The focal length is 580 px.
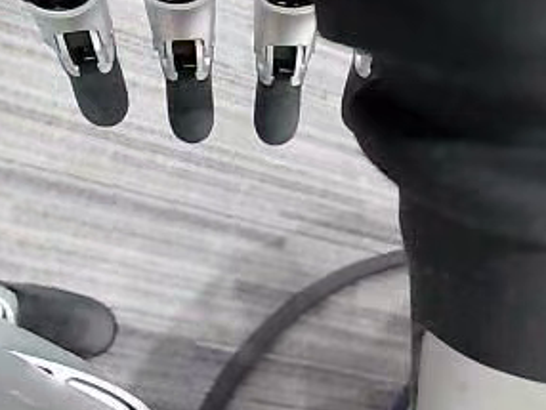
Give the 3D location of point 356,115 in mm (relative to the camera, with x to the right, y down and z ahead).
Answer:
(11, -11, 77)

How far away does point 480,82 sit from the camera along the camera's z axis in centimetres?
5.6

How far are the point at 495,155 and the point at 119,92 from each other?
15.0cm

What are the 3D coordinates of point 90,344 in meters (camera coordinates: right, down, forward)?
(-0.175, 0.134, 0.536)

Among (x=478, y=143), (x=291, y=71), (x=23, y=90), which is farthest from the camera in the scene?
(x=23, y=90)

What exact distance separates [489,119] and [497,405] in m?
0.037

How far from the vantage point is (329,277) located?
2.084 feet

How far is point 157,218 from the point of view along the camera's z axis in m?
0.595

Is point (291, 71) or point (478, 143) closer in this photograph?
point (478, 143)

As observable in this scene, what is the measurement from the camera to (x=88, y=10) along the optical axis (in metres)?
0.149

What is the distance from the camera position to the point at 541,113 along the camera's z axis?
0.181 ft

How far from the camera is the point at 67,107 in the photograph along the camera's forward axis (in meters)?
0.596

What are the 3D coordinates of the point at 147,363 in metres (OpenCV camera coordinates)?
(-0.124, 0.157, 0.555)

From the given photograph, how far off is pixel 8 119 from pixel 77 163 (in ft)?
0.250

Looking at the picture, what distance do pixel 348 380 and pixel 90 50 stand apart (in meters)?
0.520

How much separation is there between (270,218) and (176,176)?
0.360ft

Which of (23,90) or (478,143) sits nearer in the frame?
(478,143)

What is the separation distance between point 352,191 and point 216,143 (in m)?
0.163

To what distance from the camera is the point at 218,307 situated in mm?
590

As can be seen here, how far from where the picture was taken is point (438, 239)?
0.069 metres

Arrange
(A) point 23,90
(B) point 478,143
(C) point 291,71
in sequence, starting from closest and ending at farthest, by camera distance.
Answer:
(B) point 478,143, (C) point 291,71, (A) point 23,90

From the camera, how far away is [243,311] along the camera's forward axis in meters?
0.597

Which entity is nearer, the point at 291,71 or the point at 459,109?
the point at 459,109
